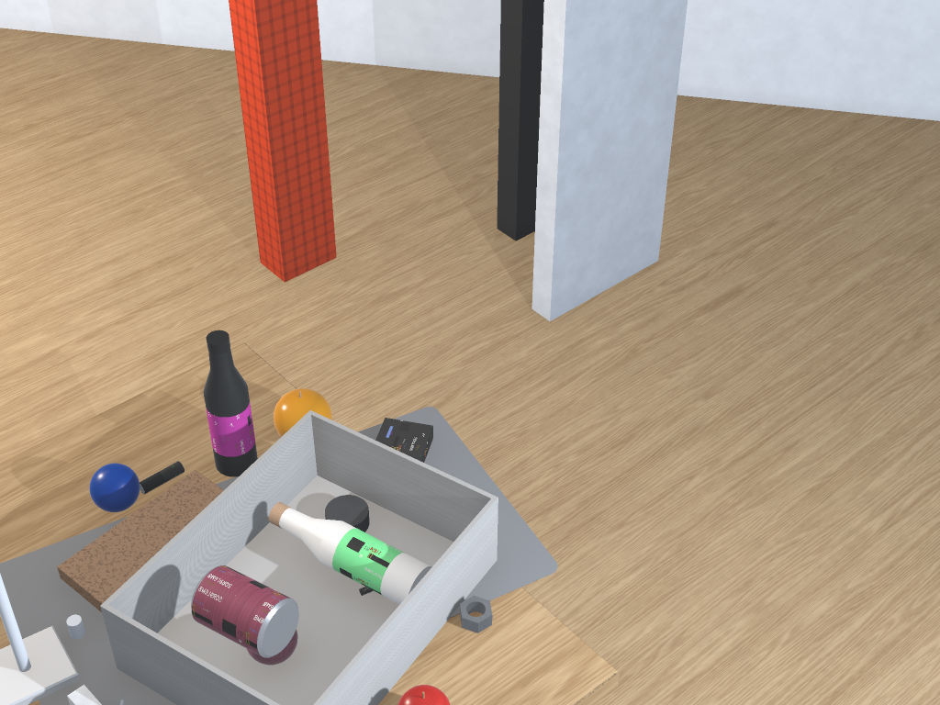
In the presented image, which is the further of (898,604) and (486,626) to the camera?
(898,604)

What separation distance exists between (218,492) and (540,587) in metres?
0.873

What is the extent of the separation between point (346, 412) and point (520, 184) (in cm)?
75.1

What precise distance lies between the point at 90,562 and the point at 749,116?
8.587ft

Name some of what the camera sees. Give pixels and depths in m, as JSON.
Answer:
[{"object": "cylinder", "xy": [349, 511], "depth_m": 1.841}, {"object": "battery", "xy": [161, 477], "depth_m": 1.908}]

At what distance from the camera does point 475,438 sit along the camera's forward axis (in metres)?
2.867

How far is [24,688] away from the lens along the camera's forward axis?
1640 mm

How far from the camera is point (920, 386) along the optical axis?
2.991 m

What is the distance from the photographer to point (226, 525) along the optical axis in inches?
69.58

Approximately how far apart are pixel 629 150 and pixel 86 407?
4.277ft

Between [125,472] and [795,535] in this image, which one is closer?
[125,472]

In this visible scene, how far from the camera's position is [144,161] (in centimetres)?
367.7

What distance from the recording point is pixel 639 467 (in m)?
2.802

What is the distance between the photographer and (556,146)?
285.5 centimetres

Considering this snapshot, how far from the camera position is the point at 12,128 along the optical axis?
149.63 inches

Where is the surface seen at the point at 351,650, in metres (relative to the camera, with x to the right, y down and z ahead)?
(-0.147, 0.369, 1.698)

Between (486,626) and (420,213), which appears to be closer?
(486,626)

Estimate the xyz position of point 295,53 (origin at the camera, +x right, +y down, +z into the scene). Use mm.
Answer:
(-375, -640, 2937)
